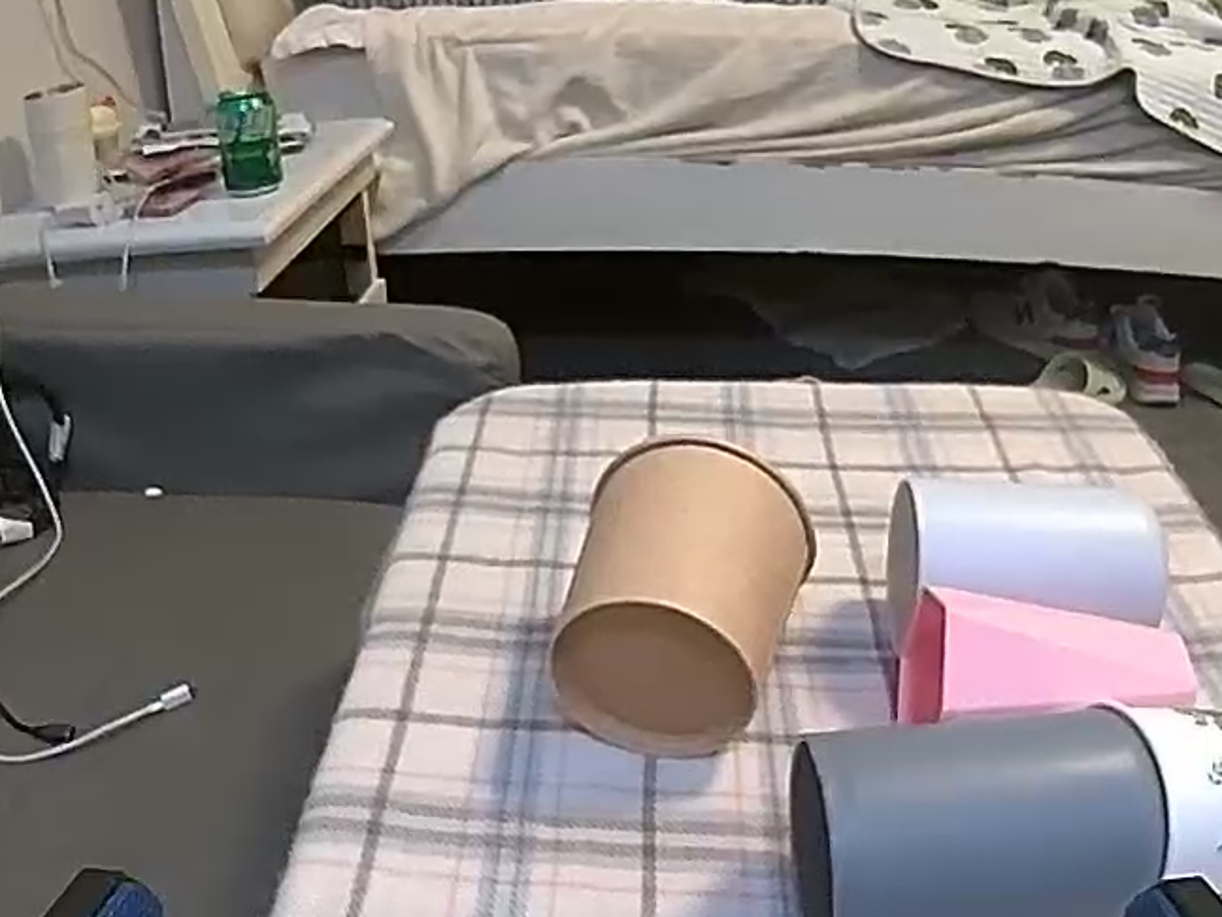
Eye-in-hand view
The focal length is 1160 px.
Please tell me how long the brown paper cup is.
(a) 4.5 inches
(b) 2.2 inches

a

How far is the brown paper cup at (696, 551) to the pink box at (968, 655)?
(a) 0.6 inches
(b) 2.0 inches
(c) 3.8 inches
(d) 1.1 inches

c

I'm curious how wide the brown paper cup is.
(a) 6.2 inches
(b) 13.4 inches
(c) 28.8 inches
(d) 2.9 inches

d

